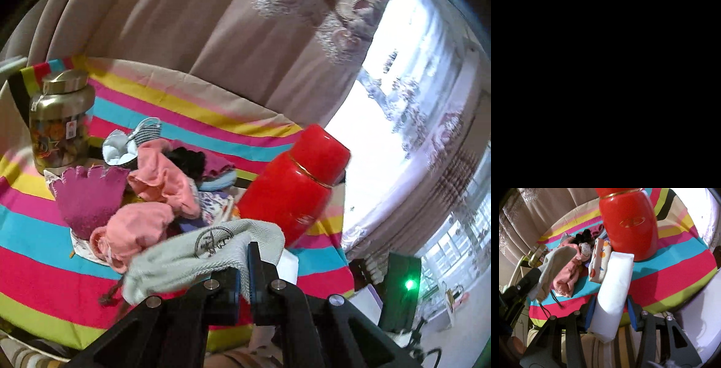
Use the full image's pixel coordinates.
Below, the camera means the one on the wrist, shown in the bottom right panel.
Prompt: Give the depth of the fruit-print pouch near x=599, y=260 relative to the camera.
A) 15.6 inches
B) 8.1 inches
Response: B

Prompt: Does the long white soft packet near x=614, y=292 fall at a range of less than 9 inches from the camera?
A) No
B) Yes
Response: B

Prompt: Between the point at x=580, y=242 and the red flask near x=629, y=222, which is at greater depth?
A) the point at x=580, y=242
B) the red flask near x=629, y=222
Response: A

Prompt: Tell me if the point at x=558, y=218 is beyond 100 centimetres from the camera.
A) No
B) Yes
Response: A

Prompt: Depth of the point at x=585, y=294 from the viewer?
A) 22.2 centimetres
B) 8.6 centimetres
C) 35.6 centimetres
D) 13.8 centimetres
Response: A

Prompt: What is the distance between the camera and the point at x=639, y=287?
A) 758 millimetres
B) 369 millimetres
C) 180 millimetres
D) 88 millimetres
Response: C

